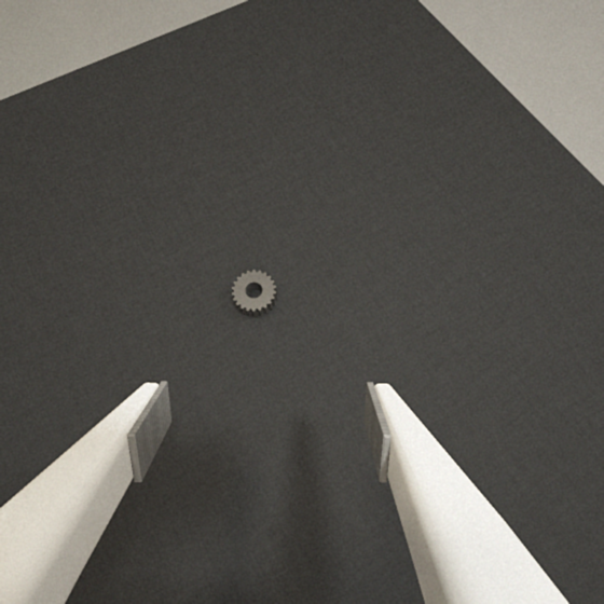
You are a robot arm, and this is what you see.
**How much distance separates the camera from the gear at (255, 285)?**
Around 0.309 m.

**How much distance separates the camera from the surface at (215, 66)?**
Around 0.397 m.

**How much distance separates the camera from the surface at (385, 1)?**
Around 0.427 m.

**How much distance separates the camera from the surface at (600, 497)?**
Around 0.267 m.

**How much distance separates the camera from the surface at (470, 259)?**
Around 0.326 m.

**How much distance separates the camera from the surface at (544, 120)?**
Around 1.381 m.

